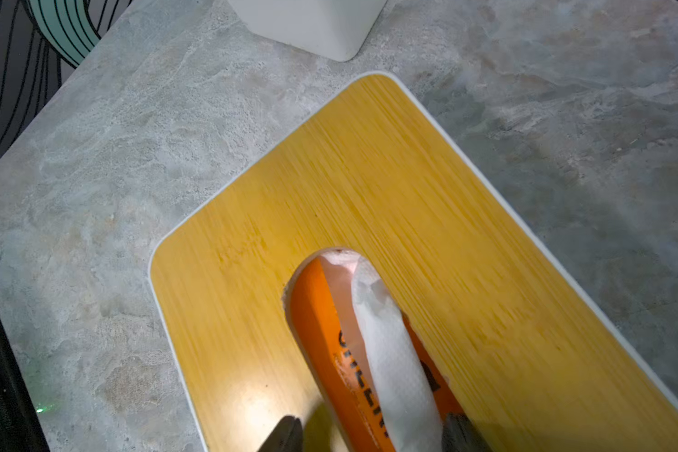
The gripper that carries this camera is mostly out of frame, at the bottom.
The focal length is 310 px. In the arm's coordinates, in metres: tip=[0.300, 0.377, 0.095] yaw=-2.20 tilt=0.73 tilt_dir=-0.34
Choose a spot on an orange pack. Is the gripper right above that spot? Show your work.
Orange pack: at (325, 365)
Where the gripper would land: (370, 431)
Offset right in the picture ~ -0.016 m
Offset up in the picture ~ 0.017 m
Picture right, in the arm's axes = (cos(yaw), sin(yaw)) = (cos(-2.20), sin(-2.20)) = (-0.589, -0.808)
Picture up, in the arm's axes = (-sin(yaw), cos(yaw)) = (0.808, -0.589)
Move = offset right * picture right + offset up * picture up = -0.016 * (-0.589, -0.808) + 0.017 * (0.808, -0.589) = (0.023, 0.003) m
Target = tip + move = (0.300, 0.377) + (0.023, 0.003) = (0.323, 0.380) m
Distance to move = sqrt(0.023**2 + 0.003**2) = 0.023 m
Lined up (within 0.02 m)? 0.023 >= 0.02, so no
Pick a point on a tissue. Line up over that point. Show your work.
Tissue: at (392, 365)
Where the gripper would land: (370, 431)
Offset right in the picture ~ 0.009 m
Offset up in the picture ~ 0.019 m
Picture right, in the arm's axes = (cos(yaw), sin(yaw)) = (cos(-2.20), sin(-2.20)) = (-0.589, -0.808)
Picture up, in the arm's axes = (-sin(yaw), cos(yaw)) = (0.808, -0.589)
Move = offset right * picture right + offset up * picture up = 0.009 * (-0.589, -0.808) + 0.019 * (0.808, -0.589) = (0.010, -0.018) m
Target = tip + move = (0.300, 0.377) + (0.010, -0.018) = (0.310, 0.359) m
Distance to move = sqrt(0.010**2 + (-0.018)**2) = 0.021 m
Lined up to begin with (within 0.02 m)? 0.021 >= 0.02, so no
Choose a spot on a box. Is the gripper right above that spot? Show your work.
Box: at (397, 176)
Where the gripper would land: (370, 431)
Offset right in the picture ~ 0.010 m
Offset up in the picture ~ 0.079 m
Picture right, in the arm's axes = (cos(yaw), sin(yaw)) = (cos(-2.20), sin(-2.20)) = (-0.589, -0.808)
Picture up, in the arm's axes = (-sin(yaw), cos(yaw)) = (0.808, -0.589)
Move = offset right * picture right + offset up * picture up = 0.010 * (-0.589, -0.808) + 0.079 * (0.808, -0.589) = (0.058, -0.055) m
Target = tip + move = (0.300, 0.377) + (0.058, -0.055) = (0.358, 0.322) m
Distance to move = sqrt(0.058**2 + (-0.055)**2) = 0.080 m
Lined up (within 0.02 m)? 0.080 >= 0.02, so no
